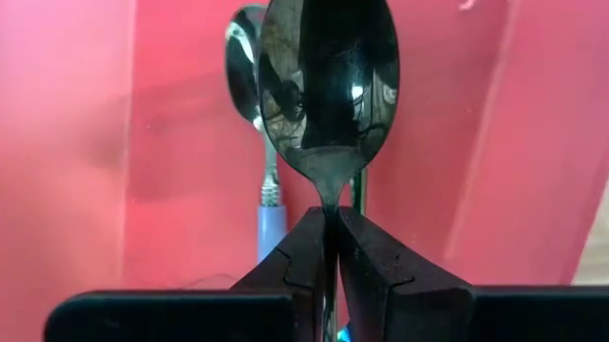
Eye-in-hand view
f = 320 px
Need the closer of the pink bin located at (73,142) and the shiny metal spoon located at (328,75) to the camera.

The shiny metal spoon

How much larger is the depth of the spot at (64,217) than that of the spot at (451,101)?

3 in

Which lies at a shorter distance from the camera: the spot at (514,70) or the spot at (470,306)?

The spot at (470,306)

